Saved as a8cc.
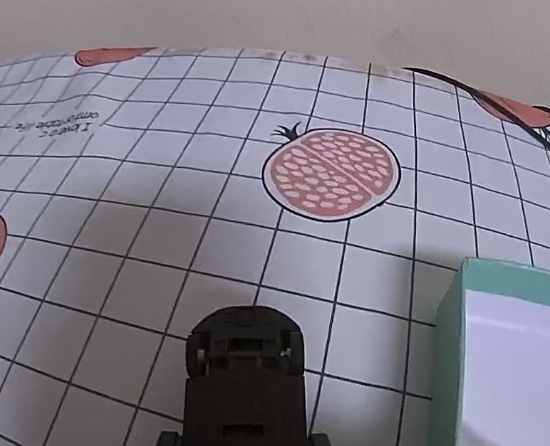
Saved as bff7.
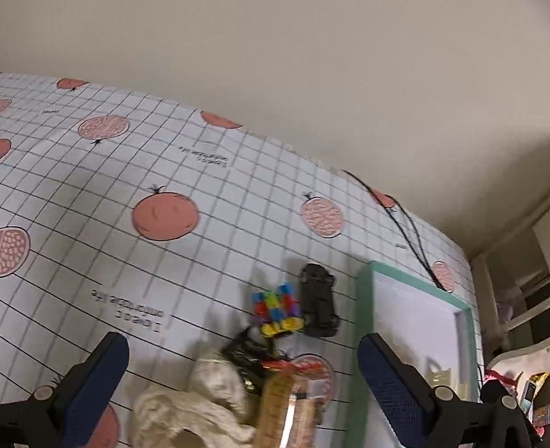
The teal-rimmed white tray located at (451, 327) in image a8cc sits 0.127 metres from the camera.
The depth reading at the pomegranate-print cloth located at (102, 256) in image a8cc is 0.176 metres.
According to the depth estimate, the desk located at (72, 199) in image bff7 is 0.229 metres from the camera.
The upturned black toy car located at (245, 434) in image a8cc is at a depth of 0.102 metres.
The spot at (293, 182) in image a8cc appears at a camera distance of 0.204 metres.
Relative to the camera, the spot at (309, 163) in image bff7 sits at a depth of 0.414 metres.
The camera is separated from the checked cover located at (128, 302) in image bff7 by 0.199 metres.
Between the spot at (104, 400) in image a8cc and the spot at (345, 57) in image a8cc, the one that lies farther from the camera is the spot at (345, 57) in image a8cc.
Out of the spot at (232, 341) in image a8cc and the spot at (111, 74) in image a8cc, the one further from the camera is the spot at (111, 74) in image a8cc.
